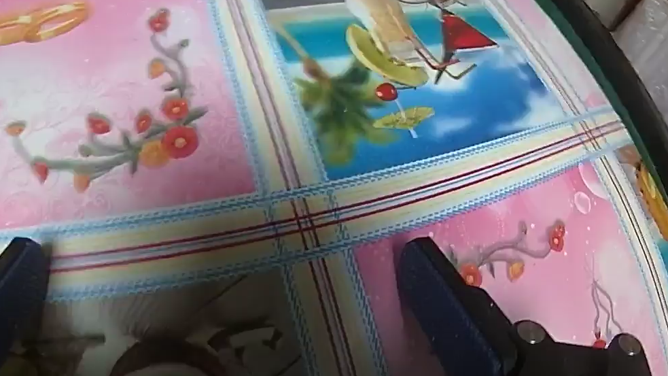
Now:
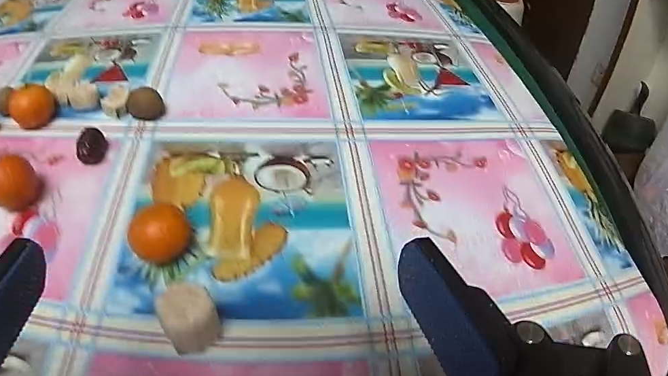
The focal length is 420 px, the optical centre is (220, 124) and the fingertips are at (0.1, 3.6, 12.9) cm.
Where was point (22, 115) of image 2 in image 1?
out of view
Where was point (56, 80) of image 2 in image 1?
out of view
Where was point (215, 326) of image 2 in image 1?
out of view
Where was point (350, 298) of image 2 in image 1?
out of view
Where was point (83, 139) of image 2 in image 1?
out of view
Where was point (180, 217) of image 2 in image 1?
out of view
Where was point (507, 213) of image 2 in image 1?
[600, 341]
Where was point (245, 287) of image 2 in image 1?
out of view
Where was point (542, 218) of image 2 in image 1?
[637, 322]
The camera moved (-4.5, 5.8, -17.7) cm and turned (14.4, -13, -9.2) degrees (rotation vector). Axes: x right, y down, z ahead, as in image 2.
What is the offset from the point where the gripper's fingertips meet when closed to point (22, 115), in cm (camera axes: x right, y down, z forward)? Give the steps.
Match in image 1: out of view, so can't triangulate
Estimated depth ≈ 28.3 cm
Right of the camera ≈ -14.5 cm
Down from the camera ≈ -0.6 cm
Offset = (right, down, depth) − fingertips = (-14.5, -0.6, 28.3) − (0.1, 3.6, 12.9) = (-14.6, -4.2, 15.4) cm
Would the fingertips close on that exact spot? no
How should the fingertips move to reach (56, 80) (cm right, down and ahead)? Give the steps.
Match in image 1: out of view, so can't triangulate
Estimated depth ≈ 32.1 cm
Right of the camera ≈ -13.3 cm
Down from the camera ≈ -3.5 cm
Offset = (right, down, depth) − fingertips = (-13.3, -3.5, 32.1) − (0.1, 3.6, 12.9) = (-13.4, -7.1, 19.2) cm
Would the fingertips close on that exact spot? no
